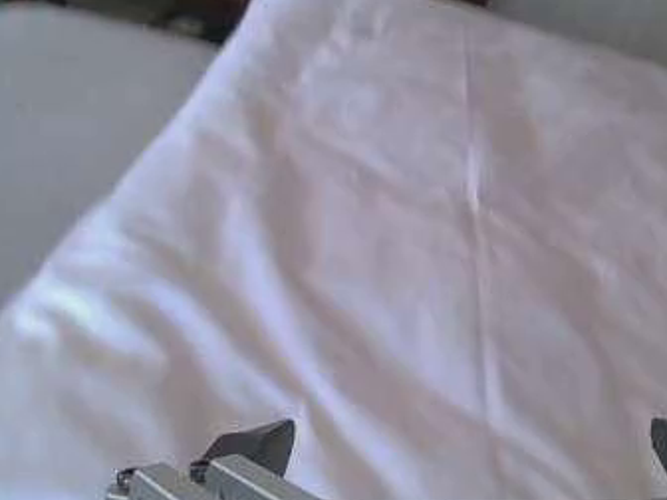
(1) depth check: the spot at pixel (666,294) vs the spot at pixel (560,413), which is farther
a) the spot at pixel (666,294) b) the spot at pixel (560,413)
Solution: a) the spot at pixel (666,294)
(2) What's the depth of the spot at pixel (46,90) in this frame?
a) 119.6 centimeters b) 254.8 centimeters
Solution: a) 119.6 centimeters
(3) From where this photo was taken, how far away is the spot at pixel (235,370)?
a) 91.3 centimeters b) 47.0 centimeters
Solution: b) 47.0 centimeters
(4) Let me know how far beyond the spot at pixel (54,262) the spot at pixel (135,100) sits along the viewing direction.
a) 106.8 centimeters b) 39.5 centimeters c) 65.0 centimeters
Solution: c) 65.0 centimeters
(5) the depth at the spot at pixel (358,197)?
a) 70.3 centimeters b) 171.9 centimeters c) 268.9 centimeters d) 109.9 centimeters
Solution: a) 70.3 centimeters
